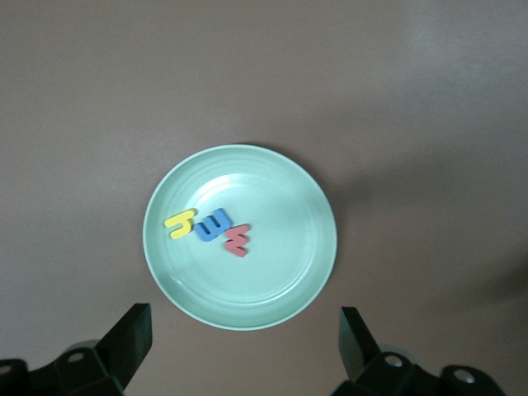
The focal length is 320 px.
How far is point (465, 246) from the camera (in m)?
0.346
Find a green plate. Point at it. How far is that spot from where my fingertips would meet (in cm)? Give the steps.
Where the fingertips would meet: pixel (246, 322), depth ≈ 16.4 cm
Green plate: pixel (253, 292), depth ≈ 35.9 cm
Forward = object depth − fingertip depth = 35.9 − 16.4 = 19.5 cm
Right of the fingertips ≈ -0.4 cm
Down from the fingertips ≈ 4.0 cm
Straight-line distance = √(forward² + right² + down²) = √(19.5² + (-0.4)² + 4.0²) = 19.9 cm
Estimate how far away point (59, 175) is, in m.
0.348
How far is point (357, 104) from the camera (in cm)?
32.3
